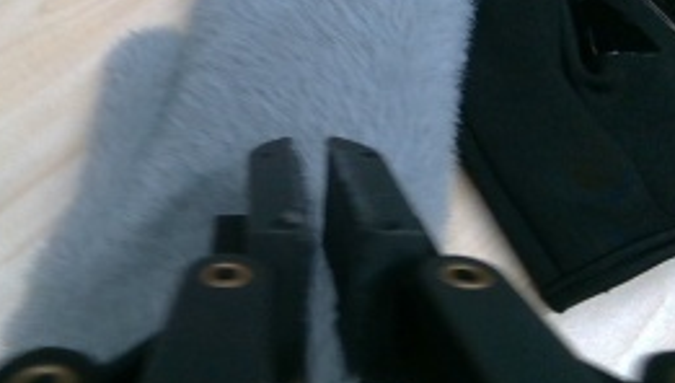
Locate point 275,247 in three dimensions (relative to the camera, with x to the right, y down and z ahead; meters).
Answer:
(-0.009, 0.008, 0.080)

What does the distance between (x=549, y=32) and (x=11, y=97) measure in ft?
0.534

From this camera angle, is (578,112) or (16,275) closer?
(16,275)

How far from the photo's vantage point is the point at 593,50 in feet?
0.572

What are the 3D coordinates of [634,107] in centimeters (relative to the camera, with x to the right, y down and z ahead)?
(8.3, -2.4, 16.9)

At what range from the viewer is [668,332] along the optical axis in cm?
16.3

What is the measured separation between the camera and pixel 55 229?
0.144m

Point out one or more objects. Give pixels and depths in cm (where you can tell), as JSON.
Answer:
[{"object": "grey fuzzy mitten", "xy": [321, 21]}, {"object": "black glove", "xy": [621, 99], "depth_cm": 16.9}]

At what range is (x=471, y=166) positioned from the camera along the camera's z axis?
0.164 metres

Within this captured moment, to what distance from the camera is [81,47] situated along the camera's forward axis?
0.165 metres

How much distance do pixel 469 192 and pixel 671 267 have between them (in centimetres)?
5.8

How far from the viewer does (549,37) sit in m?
0.174

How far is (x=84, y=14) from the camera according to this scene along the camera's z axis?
0.556 feet

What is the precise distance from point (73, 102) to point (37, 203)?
0.033 metres

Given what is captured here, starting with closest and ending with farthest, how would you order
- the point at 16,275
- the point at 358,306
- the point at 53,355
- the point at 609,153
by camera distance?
the point at 53,355, the point at 358,306, the point at 16,275, the point at 609,153

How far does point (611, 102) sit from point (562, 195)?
3.4cm

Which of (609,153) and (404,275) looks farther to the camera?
(609,153)

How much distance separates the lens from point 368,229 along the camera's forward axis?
80 millimetres
